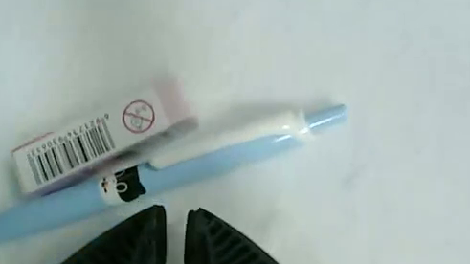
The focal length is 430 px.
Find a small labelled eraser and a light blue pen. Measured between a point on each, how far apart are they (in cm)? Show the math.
Small labelled eraser: at (129, 126), depth ≈ 14.1 cm
Light blue pen: at (195, 162), depth ≈ 14.3 cm
Offset in the image plane ≈ 2.5 cm
Depth offset = 14.3 - 14.1 = 0.2 cm
Total distance = sqrt(offset in the image plane^2 + depth offset^2) = sqrt(2.5^2 + 0.2^2) = 2.5 cm
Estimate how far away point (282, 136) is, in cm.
14.0
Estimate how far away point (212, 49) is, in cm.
15.5
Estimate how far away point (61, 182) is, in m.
0.150
